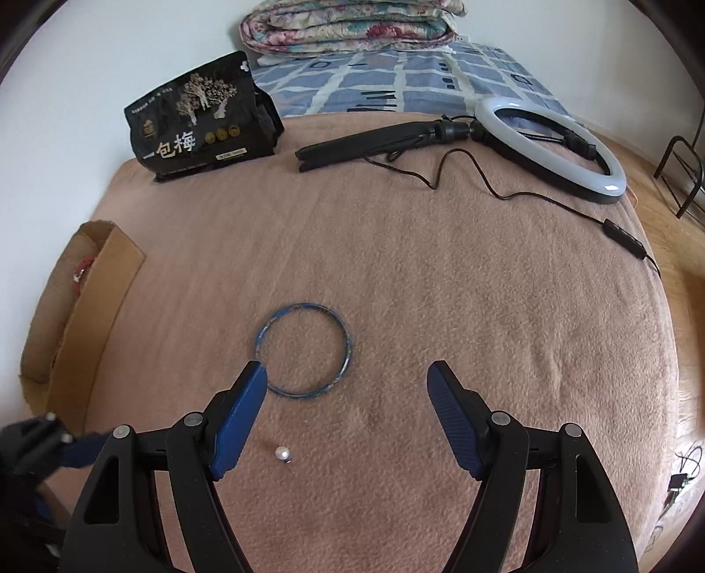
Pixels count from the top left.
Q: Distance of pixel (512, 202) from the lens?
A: Approximately 8.7 inches
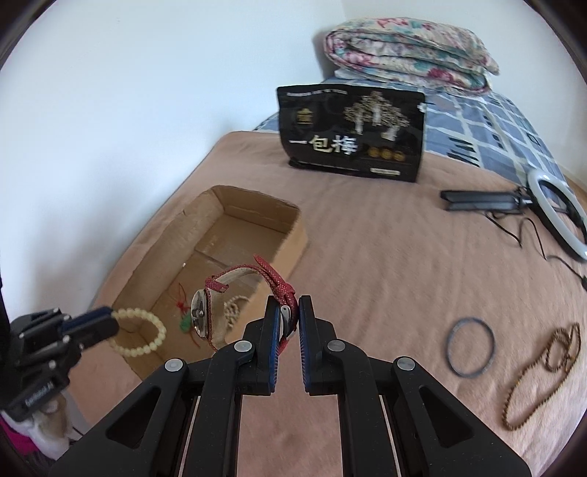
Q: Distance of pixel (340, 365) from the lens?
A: Approximately 2.8 inches
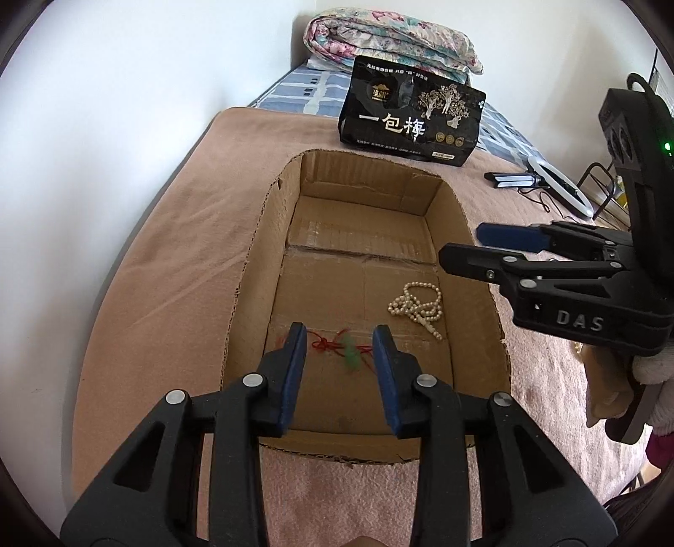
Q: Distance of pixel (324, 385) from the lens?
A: Approximately 6.9 inches
